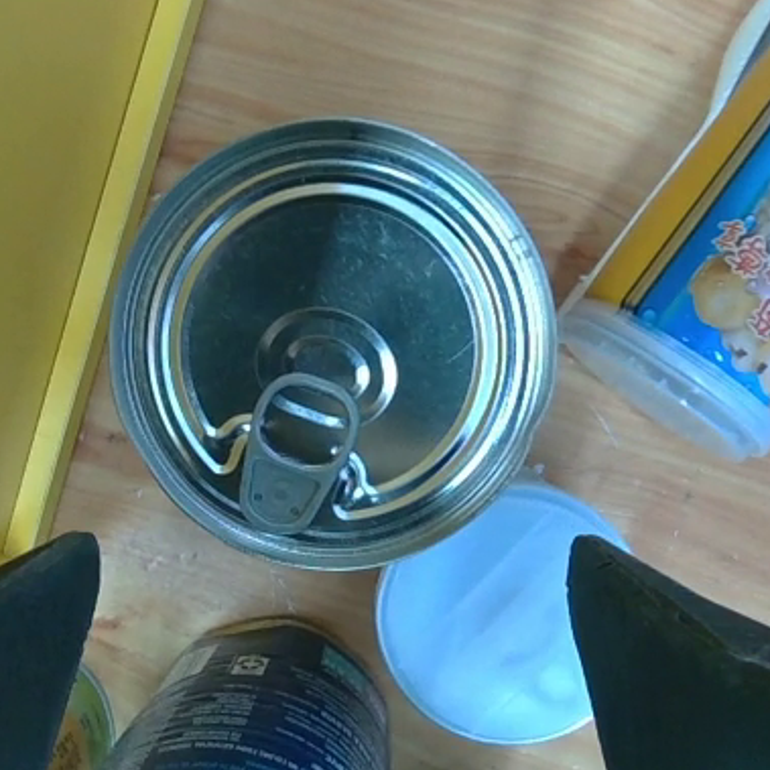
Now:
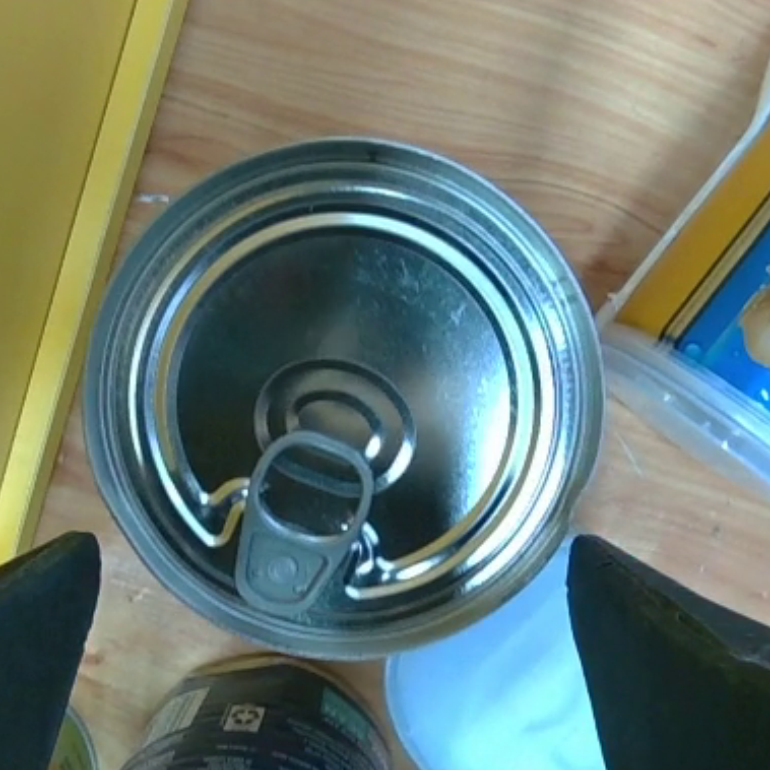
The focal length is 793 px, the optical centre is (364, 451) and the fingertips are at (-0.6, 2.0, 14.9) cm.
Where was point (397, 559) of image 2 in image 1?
[380, 485]
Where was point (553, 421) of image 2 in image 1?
[513, 360]
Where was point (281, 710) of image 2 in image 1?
[284, 659]
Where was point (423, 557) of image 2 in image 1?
[403, 483]
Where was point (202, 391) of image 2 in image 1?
[210, 337]
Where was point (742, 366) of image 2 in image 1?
[693, 328]
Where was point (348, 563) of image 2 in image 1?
[337, 488]
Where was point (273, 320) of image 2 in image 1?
[270, 273]
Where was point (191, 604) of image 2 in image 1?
[200, 523]
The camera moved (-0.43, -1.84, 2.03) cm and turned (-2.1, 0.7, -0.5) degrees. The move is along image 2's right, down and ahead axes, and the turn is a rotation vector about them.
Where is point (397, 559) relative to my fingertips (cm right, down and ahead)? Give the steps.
Match in image 1: (380, 485)
Lens distortion: small
Without the rotation = (380, 485) rotated by (2.1, -0.7, 0.5) degrees = (370, 456)
Shift in y = 456 − 559 = -103 px
Pixels from centre = 456 − 451 = 5 px
Depth = (focal length × move down − pixels from centre × move ahead) / shift = (793 × (-1.84) − 5 × 2.03) / (-103) = (-1459.12 − 10.15) / (-103) = -1469.27 / (-103) = 14.3 cm
Right of the camera = (x − centre x) × depth / focal length = (397 − 364) × 14.3 / 793 = 0.6 cm
Down from the camera = (y − centre y) × depth / focal length = (559 − 451) × 14.3 / 793 = 1.9 cm
From the fingertips = (right, down, depth) − fingertips = (0.6, 1.9, 14.3) − (-0.6, 2.0, 14.9) = (1.2, -0.1, -0.6) cm
If I closed now, would that point be between the fingertips? yes
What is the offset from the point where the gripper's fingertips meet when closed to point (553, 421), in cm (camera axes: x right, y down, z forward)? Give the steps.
Match in image 1: (513, 360)
Lens distortion: small
Without the rotation = (513, 360) rotated by (2.1, -0.7, 0.5) degrees = (505, 332)
Shift in y = 332 − 421 = -89 px
Pixels from centre = 332 − 451 = -119 px
Depth = (focal length × move down − pixels from centre × move ahead) / shift = (793 × (-1.84) − (-119) × 2.03) / (-89) = (-1459.12 − (-241.57)) / (-89) = -1217.55 / (-89) = 13.7 cm
Right of the camera = (x − centre x) × depth / focal length = (553 − 364) × 13.7 / 793 = 3.3 cm
Down from the camera = (y − centre y) × depth / focal length = (421 − 451) × 13.7 / 793 = -0.5 cm
From the fingertips = (right, down, depth) − fingertips = (3.3, -0.5, 13.7) − (-0.6, 2.0, 14.9) = (3.9, -2.5, -1.2) cm
If I closed now, would that point be between the fingertips? no
